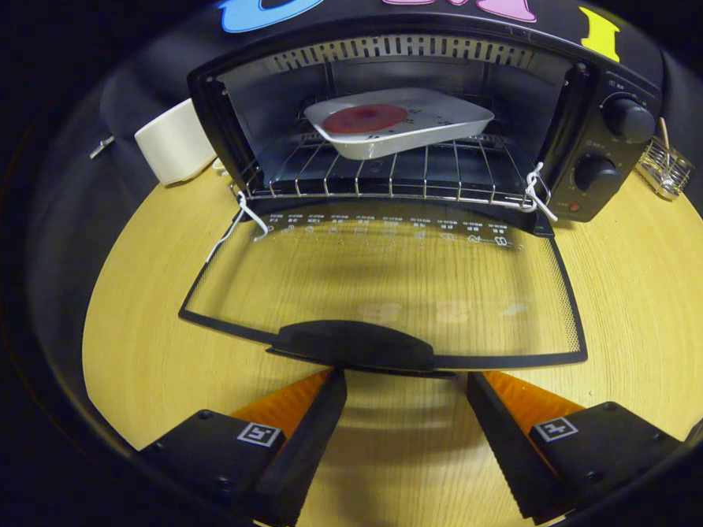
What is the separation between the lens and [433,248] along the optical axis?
0.626 ft

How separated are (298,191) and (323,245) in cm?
5.7

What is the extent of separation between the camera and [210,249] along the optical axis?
24.3 cm

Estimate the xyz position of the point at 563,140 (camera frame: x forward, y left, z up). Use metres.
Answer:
(0.105, -0.128, 0.095)

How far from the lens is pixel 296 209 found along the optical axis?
0.784 feet

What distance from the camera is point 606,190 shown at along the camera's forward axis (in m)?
0.110

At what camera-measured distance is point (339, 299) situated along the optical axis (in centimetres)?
17.9

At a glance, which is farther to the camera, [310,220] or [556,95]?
[310,220]

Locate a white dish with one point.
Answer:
(401, 128)

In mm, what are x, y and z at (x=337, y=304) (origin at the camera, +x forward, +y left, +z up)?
(177, 10, -32)

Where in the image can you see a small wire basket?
[665, 167]

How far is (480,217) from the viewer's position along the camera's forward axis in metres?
0.198

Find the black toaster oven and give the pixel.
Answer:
(606, 92)

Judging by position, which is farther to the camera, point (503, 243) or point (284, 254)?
point (284, 254)

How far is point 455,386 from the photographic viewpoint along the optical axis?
0.438ft

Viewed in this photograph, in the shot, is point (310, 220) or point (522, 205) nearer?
point (522, 205)

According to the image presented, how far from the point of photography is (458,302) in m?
0.161

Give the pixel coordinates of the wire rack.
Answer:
(385, 175)

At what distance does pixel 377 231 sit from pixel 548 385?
0.187 metres

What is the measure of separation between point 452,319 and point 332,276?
0.093 meters

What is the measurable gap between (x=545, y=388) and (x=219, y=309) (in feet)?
0.823
